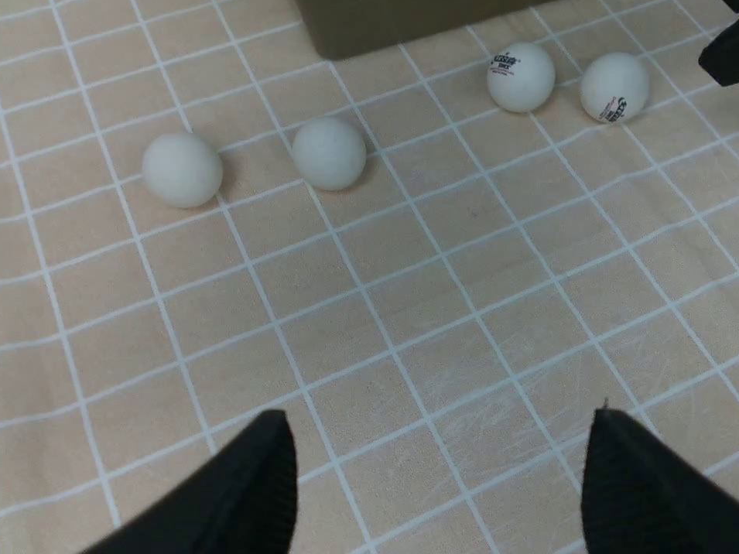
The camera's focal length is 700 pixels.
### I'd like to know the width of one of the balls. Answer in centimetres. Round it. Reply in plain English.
Around 4cm, I'd say.

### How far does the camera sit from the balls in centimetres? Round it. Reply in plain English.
Somewhere near 36cm.

